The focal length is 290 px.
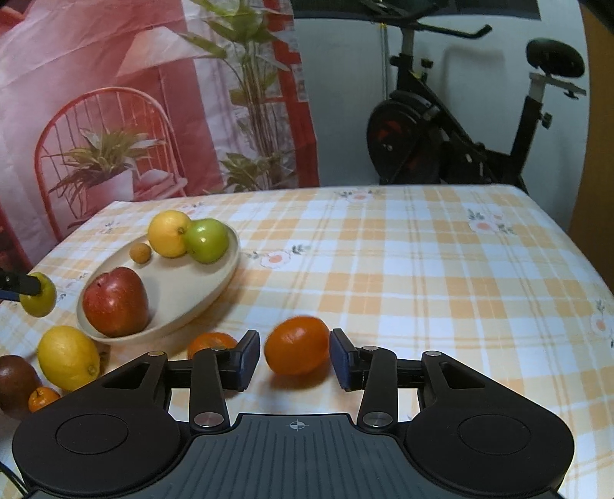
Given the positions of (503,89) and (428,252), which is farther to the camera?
(503,89)

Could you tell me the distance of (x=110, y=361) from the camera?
0.690 ft

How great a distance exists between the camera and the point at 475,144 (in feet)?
2.21

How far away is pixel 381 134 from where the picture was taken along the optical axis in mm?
1230

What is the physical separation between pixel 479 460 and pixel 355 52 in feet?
5.37

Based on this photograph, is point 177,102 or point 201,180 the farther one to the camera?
point 201,180

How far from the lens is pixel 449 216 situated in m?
0.30

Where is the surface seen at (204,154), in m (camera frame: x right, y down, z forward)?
(-0.268, -0.340, 0.783)

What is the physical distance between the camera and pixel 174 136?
69.8 centimetres

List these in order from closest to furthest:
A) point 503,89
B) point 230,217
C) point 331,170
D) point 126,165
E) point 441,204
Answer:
point 441,204 → point 230,217 → point 126,165 → point 503,89 → point 331,170

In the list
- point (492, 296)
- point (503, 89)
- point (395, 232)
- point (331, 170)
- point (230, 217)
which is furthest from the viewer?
point (331, 170)

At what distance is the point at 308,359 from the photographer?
0.14 metres

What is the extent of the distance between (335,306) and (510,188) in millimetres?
376

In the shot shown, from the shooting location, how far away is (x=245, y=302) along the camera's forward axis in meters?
0.25

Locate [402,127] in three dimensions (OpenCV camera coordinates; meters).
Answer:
(0.476, -0.614, 1.078)

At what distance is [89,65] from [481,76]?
1.42 m

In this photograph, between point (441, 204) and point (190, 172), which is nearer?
point (441, 204)

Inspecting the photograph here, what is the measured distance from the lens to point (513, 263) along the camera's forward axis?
0.22m

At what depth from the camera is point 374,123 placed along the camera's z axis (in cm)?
123.4

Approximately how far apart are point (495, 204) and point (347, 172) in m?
1.26

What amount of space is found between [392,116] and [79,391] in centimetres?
136.1

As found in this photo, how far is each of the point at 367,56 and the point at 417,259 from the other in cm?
148.6

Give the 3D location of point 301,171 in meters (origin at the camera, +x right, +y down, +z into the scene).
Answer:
(0.027, -0.355, 1.015)
